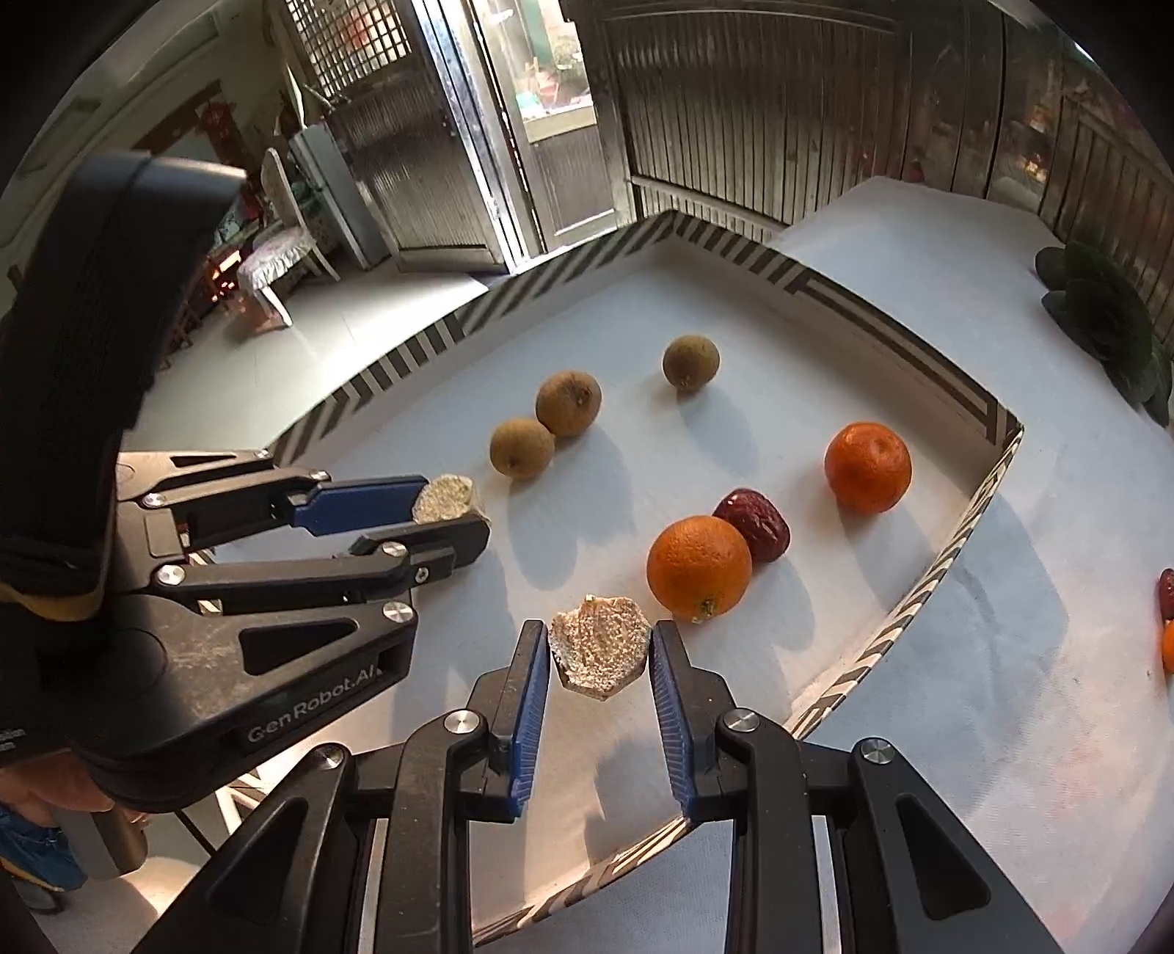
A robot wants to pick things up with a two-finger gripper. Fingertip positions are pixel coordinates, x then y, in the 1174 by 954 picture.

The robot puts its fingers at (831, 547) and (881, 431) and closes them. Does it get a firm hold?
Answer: Yes

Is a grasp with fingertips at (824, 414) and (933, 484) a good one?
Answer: No

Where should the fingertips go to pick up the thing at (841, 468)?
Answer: [[801, 445], [915, 525]]

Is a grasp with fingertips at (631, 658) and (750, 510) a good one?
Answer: Yes

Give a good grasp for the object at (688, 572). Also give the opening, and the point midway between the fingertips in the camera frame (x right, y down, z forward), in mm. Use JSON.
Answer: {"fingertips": [[616, 570], [776, 592]], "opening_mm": 54, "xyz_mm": [35, 20, 146]}

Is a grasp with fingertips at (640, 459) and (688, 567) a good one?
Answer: No

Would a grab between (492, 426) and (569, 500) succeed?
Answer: Yes

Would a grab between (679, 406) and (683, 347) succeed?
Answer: Yes

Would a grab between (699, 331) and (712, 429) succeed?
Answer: Yes

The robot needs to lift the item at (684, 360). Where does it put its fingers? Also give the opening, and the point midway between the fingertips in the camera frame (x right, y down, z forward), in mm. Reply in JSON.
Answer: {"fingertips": [[655, 365], [726, 390]], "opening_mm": 35, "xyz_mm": [44, -64, 191]}

